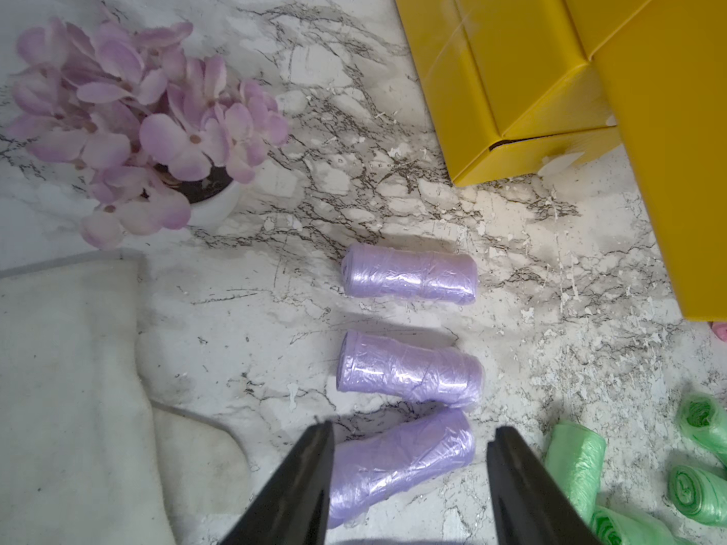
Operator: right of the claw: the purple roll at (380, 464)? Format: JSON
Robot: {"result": false}
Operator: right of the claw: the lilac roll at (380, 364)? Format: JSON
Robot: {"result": false}
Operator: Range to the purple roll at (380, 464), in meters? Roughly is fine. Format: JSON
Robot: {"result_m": 0.21}
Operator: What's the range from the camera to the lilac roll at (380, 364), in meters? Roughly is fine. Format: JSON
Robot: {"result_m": 0.22}
